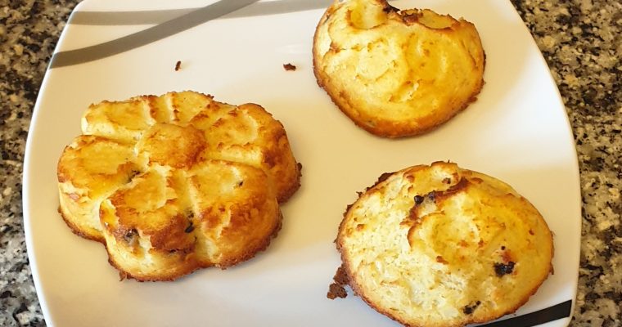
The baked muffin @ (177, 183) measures 8.3 cm across.
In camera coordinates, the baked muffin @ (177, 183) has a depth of 33.7 cm.
